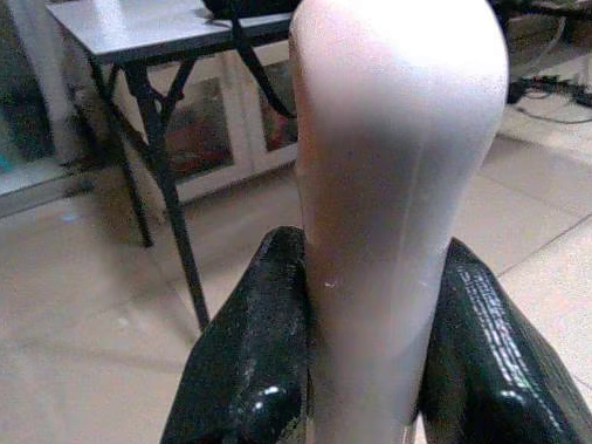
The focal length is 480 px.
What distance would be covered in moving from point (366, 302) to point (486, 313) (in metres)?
0.02

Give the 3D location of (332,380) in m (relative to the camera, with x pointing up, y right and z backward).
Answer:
(-0.024, 0.006, -0.074)

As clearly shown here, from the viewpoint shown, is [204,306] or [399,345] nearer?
[399,345]

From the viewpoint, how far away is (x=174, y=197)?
0.77 metres

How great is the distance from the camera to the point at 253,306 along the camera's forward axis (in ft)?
0.21

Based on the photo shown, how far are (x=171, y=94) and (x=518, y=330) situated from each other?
2.600ft

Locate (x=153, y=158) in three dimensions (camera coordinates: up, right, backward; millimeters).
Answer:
(97, -218, -742)

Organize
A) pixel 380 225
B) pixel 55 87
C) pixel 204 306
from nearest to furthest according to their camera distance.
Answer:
pixel 380 225
pixel 204 306
pixel 55 87

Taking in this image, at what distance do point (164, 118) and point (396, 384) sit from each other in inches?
30.59

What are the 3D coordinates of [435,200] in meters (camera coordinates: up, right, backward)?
(0.003, 0.017, -0.057)

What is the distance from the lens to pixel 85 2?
39.38 inches

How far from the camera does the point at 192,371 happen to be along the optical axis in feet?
0.20

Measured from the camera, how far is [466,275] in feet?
0.22

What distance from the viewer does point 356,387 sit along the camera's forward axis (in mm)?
72

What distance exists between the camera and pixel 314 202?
0.06 m

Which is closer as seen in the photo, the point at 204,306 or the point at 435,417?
the point at 435,417

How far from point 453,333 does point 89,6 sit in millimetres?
1067

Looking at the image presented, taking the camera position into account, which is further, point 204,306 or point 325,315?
point 204,306

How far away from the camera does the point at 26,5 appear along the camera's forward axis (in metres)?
1.29

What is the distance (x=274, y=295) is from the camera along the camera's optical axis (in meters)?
0.07

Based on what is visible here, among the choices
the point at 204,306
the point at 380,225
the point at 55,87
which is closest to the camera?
the point at 380,225

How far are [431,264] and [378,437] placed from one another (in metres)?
0.04

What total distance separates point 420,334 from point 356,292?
1.3cm
